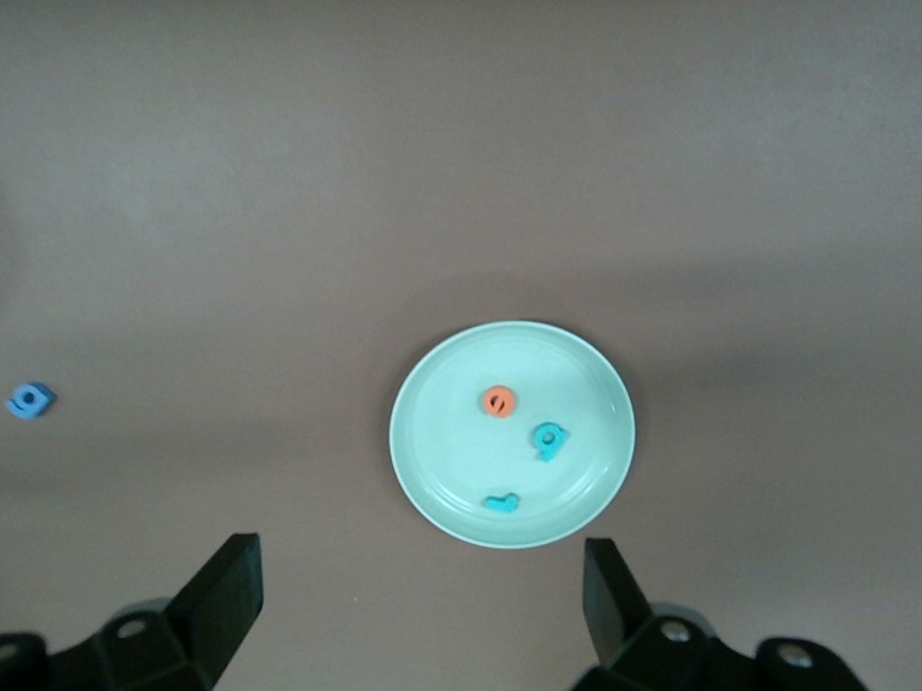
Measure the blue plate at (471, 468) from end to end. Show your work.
Real size: about 19.7 cm
Endpoints: (391, 434), (634, 434)
Apparent size = 634 - 391 = 243 px
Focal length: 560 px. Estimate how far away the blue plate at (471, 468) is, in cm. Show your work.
Distance = focal length * real size / apparent size = 560 * 19.7 / 243 = 45.4 cm
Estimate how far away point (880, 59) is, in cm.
40.4
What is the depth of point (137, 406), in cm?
47.0
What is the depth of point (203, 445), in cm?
47.9
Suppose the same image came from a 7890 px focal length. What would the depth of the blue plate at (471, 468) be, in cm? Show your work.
Distance = focal length * real size / apparent size = 7890 * 19.7 / 243 = 639.6 cm
